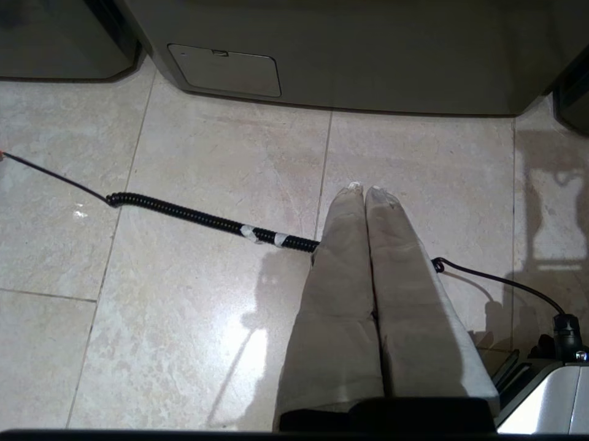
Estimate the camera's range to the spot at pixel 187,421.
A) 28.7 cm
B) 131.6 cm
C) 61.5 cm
C
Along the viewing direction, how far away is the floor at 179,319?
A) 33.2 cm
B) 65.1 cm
B
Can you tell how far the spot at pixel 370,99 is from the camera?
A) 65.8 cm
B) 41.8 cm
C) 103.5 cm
A
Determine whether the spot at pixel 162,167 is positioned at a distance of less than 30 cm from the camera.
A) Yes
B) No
B
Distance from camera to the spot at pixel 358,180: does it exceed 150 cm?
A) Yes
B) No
B
